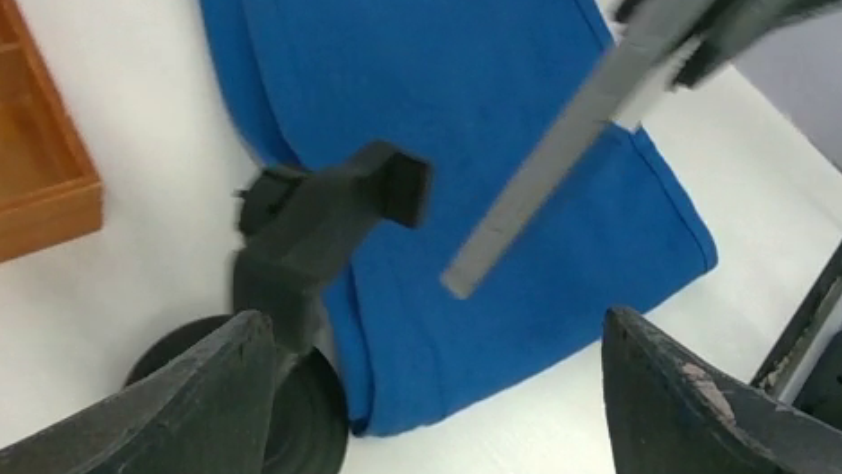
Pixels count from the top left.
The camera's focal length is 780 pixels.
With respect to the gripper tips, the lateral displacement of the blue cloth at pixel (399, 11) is 2.7 centimeters left.
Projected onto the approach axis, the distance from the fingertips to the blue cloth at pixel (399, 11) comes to 34.9 centimeters.
